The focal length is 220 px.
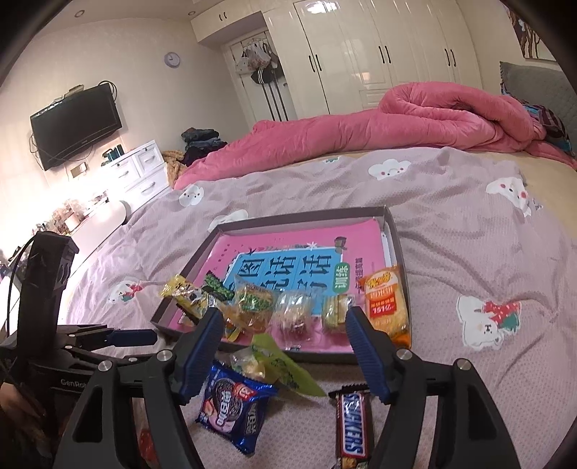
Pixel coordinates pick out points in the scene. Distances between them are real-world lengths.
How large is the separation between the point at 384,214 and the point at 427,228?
0.071 metres

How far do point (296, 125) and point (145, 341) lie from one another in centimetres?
87.3

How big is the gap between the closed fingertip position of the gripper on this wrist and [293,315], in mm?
76

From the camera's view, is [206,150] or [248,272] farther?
[206,150]

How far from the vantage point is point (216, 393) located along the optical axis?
16.0 cm

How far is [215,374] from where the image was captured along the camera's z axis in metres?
0.173

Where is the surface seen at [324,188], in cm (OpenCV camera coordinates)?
(7.9, -12.9, 43.2)

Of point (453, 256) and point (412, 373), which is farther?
point (453, 256)

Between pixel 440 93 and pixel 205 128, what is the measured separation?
2.507m

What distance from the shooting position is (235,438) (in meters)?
0.130

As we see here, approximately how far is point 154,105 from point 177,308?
2301 mm

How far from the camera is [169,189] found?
1.537 metres

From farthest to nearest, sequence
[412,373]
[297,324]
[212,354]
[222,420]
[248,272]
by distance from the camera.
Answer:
[248,272] → [297,324] → [222,420] → [212,354] → [412,373]

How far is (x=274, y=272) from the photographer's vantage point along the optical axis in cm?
30.1

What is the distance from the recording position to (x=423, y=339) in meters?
0.166

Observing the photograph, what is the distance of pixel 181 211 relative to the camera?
601mm

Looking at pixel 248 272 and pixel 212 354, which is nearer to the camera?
pixel 212 354

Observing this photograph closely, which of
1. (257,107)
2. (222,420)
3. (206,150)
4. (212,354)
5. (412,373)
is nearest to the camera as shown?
(412,373)

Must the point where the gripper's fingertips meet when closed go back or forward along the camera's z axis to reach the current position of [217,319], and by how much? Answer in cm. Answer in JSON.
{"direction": "back", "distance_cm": 2.3}

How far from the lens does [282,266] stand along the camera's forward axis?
0.306 metres

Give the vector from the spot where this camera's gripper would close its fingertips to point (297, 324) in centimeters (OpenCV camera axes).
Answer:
(0.9, 3.0, 6.8)

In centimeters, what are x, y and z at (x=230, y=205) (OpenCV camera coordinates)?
(-12.9, -10.8, 49.3)

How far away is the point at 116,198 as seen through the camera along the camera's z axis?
1.153 m

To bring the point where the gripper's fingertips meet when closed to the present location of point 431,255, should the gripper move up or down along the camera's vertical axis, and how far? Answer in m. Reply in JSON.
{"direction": "up", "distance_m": 0.032}

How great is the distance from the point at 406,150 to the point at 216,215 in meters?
0.477

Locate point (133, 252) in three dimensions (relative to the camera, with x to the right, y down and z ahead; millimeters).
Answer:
(-386, 1, 464)

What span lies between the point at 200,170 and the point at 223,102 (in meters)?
2.527
